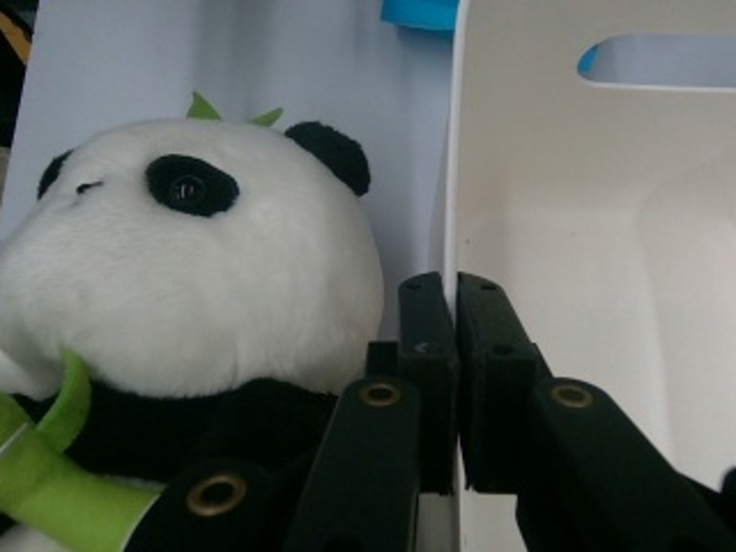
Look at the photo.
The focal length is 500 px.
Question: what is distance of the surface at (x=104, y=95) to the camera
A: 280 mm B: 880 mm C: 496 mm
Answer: A

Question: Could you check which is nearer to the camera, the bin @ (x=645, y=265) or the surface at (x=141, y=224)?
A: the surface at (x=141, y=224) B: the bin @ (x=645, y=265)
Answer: A

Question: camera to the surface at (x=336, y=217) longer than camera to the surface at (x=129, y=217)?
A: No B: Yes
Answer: B

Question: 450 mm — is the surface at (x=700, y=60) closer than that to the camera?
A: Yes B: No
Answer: A

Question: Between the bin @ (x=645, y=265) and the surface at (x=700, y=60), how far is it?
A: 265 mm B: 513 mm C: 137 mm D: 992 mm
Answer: C

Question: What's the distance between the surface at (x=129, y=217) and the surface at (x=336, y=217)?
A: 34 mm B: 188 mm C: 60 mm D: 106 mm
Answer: C

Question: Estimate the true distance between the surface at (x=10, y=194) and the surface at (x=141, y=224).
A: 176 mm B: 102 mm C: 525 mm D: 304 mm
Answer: A

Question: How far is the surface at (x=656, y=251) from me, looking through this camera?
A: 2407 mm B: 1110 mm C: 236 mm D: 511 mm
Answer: C

